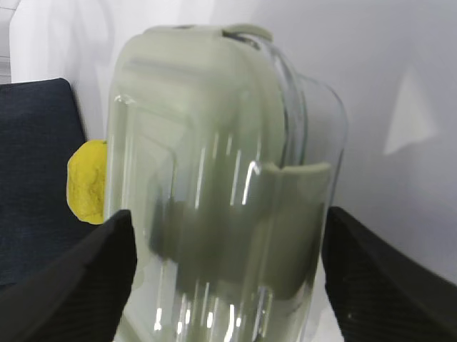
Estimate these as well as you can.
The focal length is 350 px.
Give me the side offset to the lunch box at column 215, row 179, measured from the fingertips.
left 0.003 meters
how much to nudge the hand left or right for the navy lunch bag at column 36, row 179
left 0.165 meters
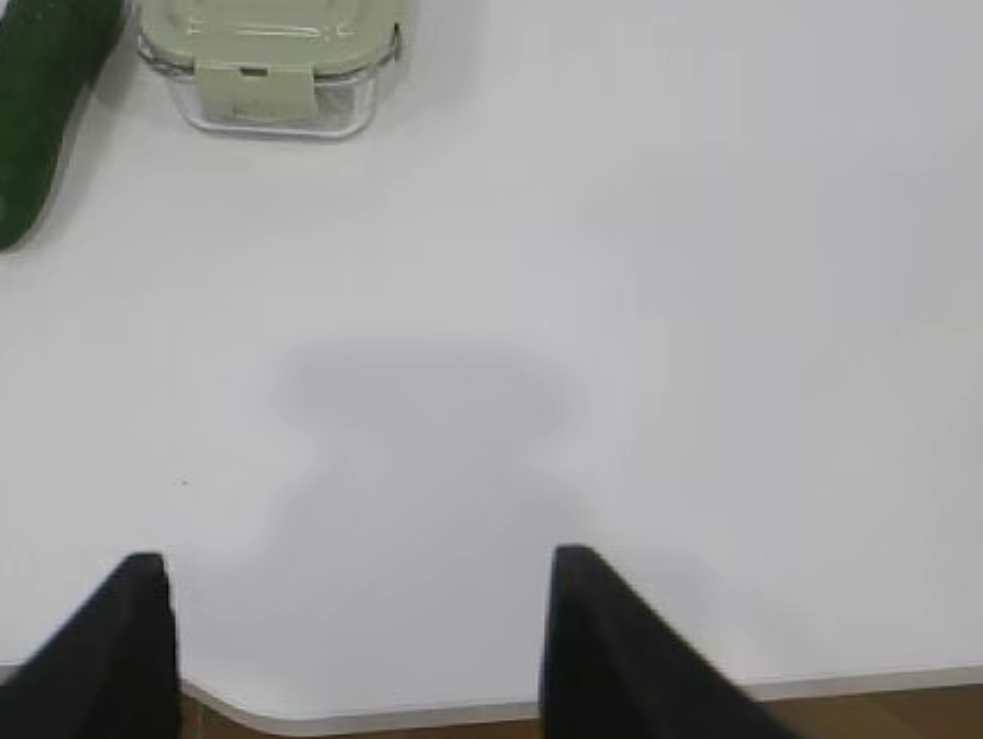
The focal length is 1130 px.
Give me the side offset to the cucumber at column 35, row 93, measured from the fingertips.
left 0.119 meters
